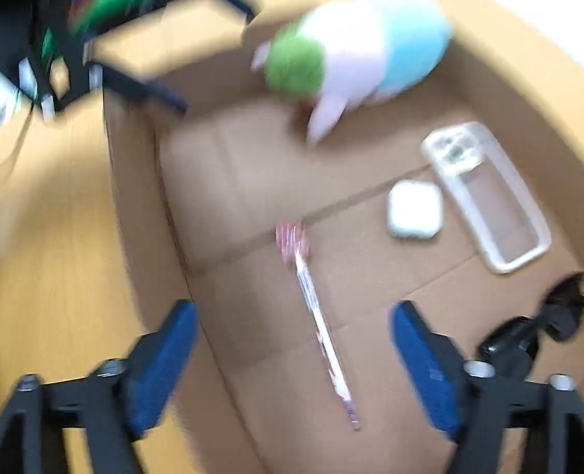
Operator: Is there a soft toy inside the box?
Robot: Yes, there is.
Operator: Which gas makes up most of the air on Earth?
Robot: Nitrogen.
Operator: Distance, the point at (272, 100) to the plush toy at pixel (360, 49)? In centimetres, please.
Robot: 13.2
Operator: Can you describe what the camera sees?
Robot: The camera looks down into an open cardboard box on a yellowish surface. Inside are a plush toy, a slim pen-like item, a small white case, a clear frame-like case and a shiny black object. Dark gripper parts with blue pads show at the bottom of the view.
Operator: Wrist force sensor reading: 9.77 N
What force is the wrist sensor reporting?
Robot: 9.77 N
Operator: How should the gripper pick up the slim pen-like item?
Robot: Grip it gently across the middle.
